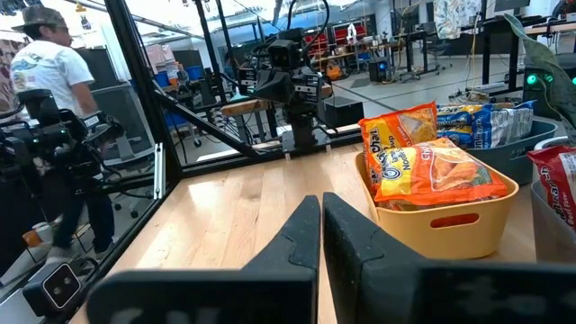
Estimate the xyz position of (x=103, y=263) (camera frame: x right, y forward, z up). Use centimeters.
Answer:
(-29.5, 46.5, -16.4)

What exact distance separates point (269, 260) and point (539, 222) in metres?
0.328

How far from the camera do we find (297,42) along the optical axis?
0.577 m

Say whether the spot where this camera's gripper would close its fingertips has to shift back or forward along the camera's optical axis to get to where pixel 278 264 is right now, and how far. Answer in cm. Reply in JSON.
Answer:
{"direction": "back", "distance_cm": 5.0}

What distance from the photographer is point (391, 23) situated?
510.6 centimetres

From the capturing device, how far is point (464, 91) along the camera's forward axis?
394.1 centimetres

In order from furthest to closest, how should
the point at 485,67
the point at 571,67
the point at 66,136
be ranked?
1. the point at 485,67
2. the point at 571,67
3. the point at 66,136

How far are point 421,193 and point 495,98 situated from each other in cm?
411.5

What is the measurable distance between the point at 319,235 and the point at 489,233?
310mm

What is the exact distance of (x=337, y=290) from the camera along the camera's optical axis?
0.079 metres

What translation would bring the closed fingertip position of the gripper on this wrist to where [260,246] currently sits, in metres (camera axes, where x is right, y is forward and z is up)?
(-0.049, 0.321, -0.106)

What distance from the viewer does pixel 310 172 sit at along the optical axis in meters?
0.642

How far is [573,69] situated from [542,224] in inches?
126.44

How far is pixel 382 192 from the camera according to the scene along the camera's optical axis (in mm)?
317

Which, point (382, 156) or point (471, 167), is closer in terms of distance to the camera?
point (471, 167)

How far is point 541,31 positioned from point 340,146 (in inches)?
126.97

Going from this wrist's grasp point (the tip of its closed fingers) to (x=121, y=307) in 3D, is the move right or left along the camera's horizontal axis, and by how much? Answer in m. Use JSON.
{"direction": "left", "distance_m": 0.031}

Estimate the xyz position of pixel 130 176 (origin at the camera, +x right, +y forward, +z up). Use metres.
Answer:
(-0.395, 0.735, -0.039)

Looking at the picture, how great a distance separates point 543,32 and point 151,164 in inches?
141.44

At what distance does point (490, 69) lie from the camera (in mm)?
4168

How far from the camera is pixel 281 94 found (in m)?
0.593

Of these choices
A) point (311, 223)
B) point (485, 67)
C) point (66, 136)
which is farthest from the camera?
point (485, 67)

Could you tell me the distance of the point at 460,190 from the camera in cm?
29.1

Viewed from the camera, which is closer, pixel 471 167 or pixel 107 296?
pixel 107 296

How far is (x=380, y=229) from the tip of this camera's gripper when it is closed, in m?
0.037

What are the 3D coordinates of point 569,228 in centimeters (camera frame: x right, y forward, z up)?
(23.1, 23.7, -5.5)

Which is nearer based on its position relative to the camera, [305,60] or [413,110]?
[413,110]
